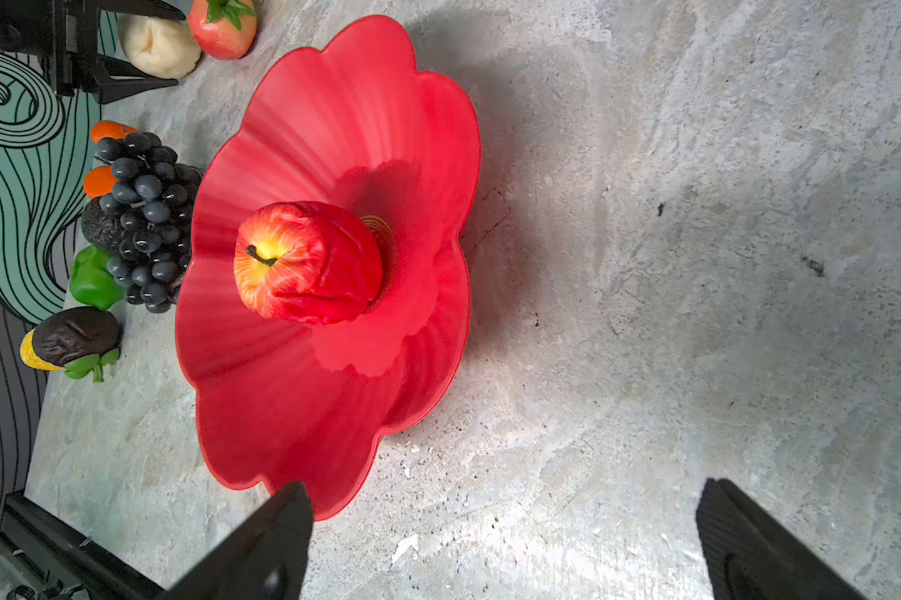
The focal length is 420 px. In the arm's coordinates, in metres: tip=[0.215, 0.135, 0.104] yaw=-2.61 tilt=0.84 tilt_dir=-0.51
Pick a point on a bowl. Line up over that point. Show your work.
Bowl: pixel (340, 107)
Where the gripper would land: (616, 443)
Error right in the picture ≈ -0.165 m
Error up in the picture ≈ 0.187 m
Picture right, in the arm's axes = (cos(yaw), sin(yaw)) = (cos(-2.61), sin(-2.61)) = (-0.862, -0.507)
Picture up, in the arm's axes = (-sin(yaw), cos(yaw)) = (0.507, -0.862)
Move = error right × picture right + error up × picture up = -0.165 × (-0.862, -0.507) + 0.187 × (0.507, -0.862) = (0.237, -0.078) m
New position = tip + move = (0.215, 0.135) + (0.237, -0.078) = (0.452, 0.057) m
Length of the move = √(0.237² + (-0.078)²) = 0.250 m
Lined up to begin with (within 0.02 m)? 0.250 ≥ 0.02, so no
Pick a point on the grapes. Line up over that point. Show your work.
Grapes: pixel (151, 212)
Where the gripper would land: (616, 443)
Error right in the picture ≈ -0.377 m
Error up in the picture ≈ 0.148 m
Picture right, in the arm's axes = (cos(yaw), sin(yaw)) = (cos(-2.61), sin(-2.61)) = (-0.862, -0.507)
Picture up, in the arm's axes = (-sin(yaw), cos(yaw)) = (0.507, -0.862)
Move = error right × picture right + error up × picture up = -0.377 × (-0.862, -0.507) + 0.148 × (0.507, -0.862) = (0.400, 0.064) m
New position = tip + move = (0.215, 0.135) + (0.400, 0.064) = (0.615, 0.199) m
Length of the move = √(0.400² + 0.064²) = 0.405 m
Lined up to begin with (within 0.02 m)? 0.405 ≥ 0.02, so no
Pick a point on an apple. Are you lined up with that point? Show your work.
Apple: pixel (308, 263)
Where the gripper would land: (616, 443)
Error right in the picture ≈ -0.134 m
Error up in the picture ≈ 0.075 m
Picture right, in the arm's axes = (cos(yaw), sin(yaw)) = (cos(-2.61), sin(-2.61)) = (-0.862, -0.507)
Picture up, in the arm's axes = (-sin(yaw), cos(yaw)) = (0.507, -0.862)
Move = error right × picture right + error up × picture up = -0.134 × (-0.862, -0.507) + 0.075 × (0.507, -0.862) = (0.154, 0.003) m
New position = tip + move = (0.215, 0.135) + (0.154, 0.003) = (0.369, 0.138) m
Length of the move = √(0.154² + 0.003²) = 0.154 m
Lined up (within 0.02 m)? 0.154 ≥ 0.02, so no
